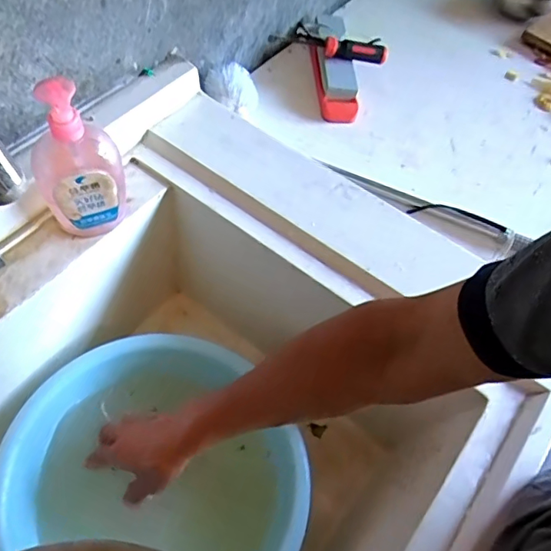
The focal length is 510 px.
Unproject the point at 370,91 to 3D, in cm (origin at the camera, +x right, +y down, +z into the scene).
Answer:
(15.9, -31.0, 87.1)

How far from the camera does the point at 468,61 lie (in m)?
0.96

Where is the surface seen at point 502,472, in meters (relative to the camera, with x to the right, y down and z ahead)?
(0.204, 0.178, 0.470)

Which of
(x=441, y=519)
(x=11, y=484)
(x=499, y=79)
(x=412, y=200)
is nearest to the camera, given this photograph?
(x=441, y=519)

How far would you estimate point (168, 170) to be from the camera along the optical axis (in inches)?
25.40

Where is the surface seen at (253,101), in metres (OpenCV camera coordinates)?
(-0.034, -0.267, 0.781)

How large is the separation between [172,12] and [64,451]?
573 mm

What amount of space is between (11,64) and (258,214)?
0.31 metres

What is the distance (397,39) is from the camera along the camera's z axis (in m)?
0.92

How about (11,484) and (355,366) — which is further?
(11,484)

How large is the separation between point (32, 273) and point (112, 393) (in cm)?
18.7

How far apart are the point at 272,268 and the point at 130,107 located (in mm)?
290

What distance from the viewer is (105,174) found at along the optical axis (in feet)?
1.72

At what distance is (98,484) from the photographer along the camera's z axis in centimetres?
59.5

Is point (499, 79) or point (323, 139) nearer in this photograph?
point (323, 139)

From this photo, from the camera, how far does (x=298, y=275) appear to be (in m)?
0.60

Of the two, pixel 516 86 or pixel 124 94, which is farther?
pixel 516 86

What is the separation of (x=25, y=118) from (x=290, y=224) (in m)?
0.33

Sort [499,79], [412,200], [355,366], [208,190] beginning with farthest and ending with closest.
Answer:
[499,79]
[412,200]
[208,190]
[355,366]

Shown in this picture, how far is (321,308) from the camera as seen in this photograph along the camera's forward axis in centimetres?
60.4

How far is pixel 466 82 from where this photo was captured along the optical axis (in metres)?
0.90

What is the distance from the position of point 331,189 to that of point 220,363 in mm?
262

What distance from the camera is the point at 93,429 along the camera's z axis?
620 millimetres
